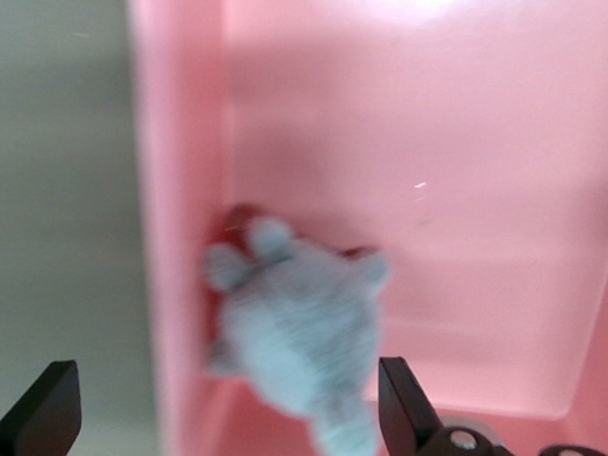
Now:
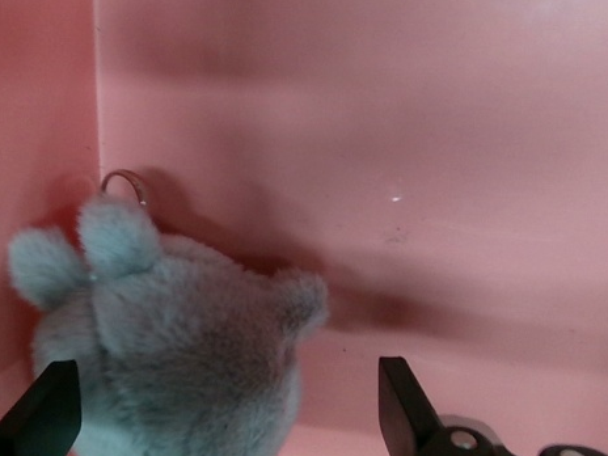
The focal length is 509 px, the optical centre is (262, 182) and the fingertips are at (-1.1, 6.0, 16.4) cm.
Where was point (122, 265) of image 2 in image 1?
[275, 256]
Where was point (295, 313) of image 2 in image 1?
[371, 277]
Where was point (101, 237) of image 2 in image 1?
[261, 240]
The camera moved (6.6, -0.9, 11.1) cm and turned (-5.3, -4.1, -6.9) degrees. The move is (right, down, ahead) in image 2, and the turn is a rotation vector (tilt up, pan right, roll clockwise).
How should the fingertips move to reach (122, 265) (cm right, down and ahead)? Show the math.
Same point in image 1: (275, 256)
Lens distortion: small
Corrected for the turn = (275, 256) rotated by (5.3, 4.1, 6.9) degrees = (305, 212)
Parallax in x = 305 - 122 = 183 px
Pixels from centre = 305 - 262 = 43 px
Depth = (focal length · move right - pixels from centre · move ahead) / parallax = (509 · 6.6 - 43 · 11.1) / 183 = (3359.4 - 477.3) / 183 = 2882.1 / 183 = 15.7 cm
Right of the camera = (x - centre x) · depth / focal length = (122 - 262) · 15.7 / 509 = -4.3 cm
Down from the camera = (y - centre y) · depth / focal length = (265 - 182) · 15.7 / 509 = 2.6 cm
From the fingertips = (right, down, depth) - fingertips = (-4.3, 2.6, 15.7) - (-1.1, 6.0, 16.4) = (-3.2, -3.4, -0.7) cm
Between the fingers? no
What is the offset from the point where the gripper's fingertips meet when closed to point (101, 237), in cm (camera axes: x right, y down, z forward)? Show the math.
Same point in image 1: (261, 240)
Lens distortion: small
Corrected for the turn = (261, 240) rotated by (5.3, 4.1, 6.9) degrees = (293, 194)
Parallax in x = 293 - 101 = 192 px
Pixels from centre = 293 - 262 = 31 px
Depth = (focal length · move right - pixels from centre · move ahead) / parallax = (509 · 6.6 - 31 · 11.1) / 192 = (3359.4 - 344.1) / 192 = 3015.3 / 192 = 15.7 cm
Right of the camera = (x - centre x) · depth / focal length = (101 - 262) · 15.7 / 509 = -5.0 cm
Down from the camera = (y - centre y) · depth / focal length = (237 - 182) · 15.7 / 509 = 1.7 cm
From the fingertips = (right, down, depth) - fingertips = (-5.0, 1.7, 15.7) - (-1.1, 6.0, 16.4) = (-3.9, -4.3, -0.7) cm
Between the fingers? no
